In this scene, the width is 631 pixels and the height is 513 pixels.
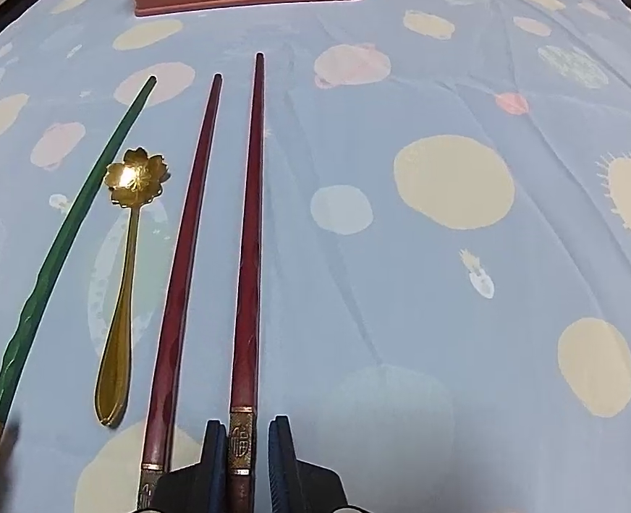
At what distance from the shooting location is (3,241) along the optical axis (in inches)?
6.74

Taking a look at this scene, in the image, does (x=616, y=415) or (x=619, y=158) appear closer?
(x=616, y=415)

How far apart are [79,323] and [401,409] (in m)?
0.113

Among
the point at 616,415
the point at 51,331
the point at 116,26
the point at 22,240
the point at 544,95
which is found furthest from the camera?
the point at 116,26

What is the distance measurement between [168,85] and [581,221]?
0.711 ft

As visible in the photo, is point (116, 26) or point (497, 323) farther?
point (116, 26)

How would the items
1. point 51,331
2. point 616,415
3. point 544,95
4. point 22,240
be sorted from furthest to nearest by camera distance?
1. point 544,95
2. point 22,240
3. point 51,331
4. point 616,415

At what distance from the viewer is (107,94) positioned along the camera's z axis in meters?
0.234

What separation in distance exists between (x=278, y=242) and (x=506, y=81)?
0.546 ft

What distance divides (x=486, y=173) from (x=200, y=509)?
0.537ft

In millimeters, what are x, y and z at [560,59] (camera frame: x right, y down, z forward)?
(164, -134, 244)

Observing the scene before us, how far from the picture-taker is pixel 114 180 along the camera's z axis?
17.4 cm

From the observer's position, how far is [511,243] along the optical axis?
15.7 cm

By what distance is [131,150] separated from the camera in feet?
0.597

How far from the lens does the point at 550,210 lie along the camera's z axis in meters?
0.167

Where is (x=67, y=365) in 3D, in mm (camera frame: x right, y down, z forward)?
(-84, 36, 133)

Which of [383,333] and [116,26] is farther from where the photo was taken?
[116,26]

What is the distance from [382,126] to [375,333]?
0.102 m

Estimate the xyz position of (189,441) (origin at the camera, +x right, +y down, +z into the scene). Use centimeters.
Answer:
(-3.6, 5.3, 11.8)

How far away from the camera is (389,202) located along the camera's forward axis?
0.170 meters

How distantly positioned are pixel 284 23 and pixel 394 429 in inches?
10.04

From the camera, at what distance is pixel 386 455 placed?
0.114 meters

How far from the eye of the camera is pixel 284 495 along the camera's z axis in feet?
0.271
